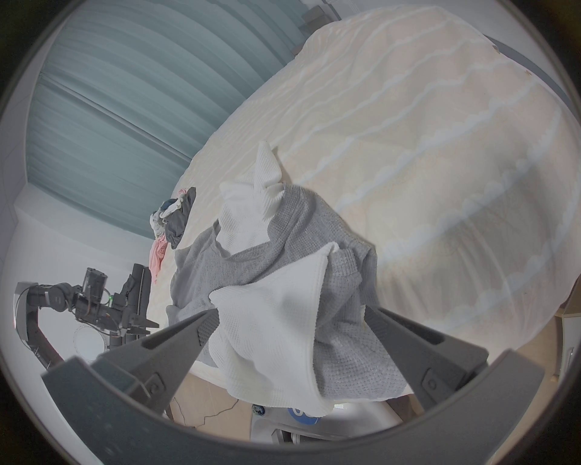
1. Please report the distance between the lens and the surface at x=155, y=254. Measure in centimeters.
69.2 cm.
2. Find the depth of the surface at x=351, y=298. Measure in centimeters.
13.3 cm.
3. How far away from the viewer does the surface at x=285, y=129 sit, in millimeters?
309 mm.
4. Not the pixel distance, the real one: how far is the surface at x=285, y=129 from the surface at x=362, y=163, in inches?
8.8 in.
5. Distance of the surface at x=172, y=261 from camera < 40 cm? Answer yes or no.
No.
